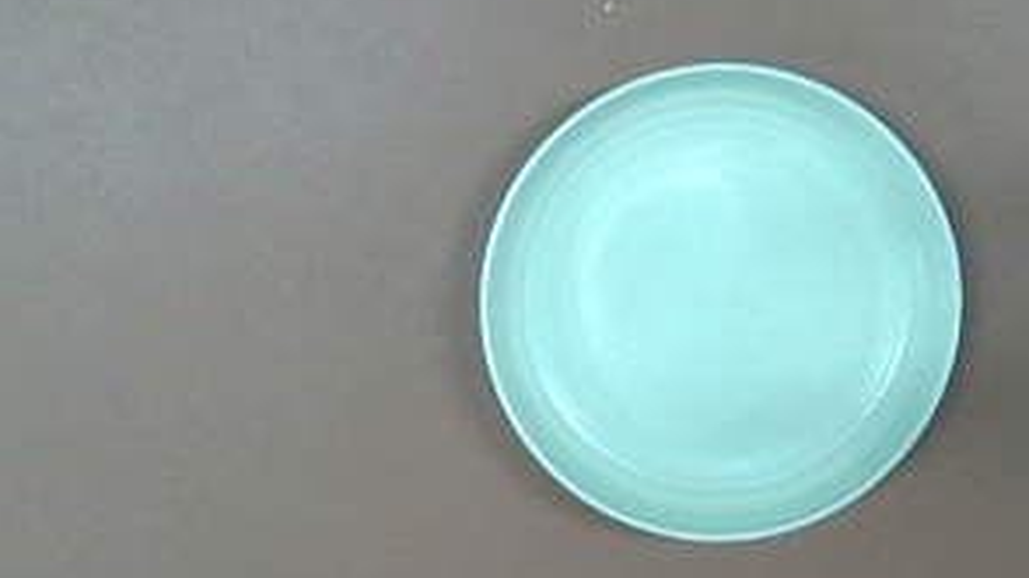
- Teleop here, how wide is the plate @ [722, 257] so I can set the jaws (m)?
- That'd be about 0.19 metres.
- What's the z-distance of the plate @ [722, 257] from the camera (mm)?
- Looks like 538 millimetres.
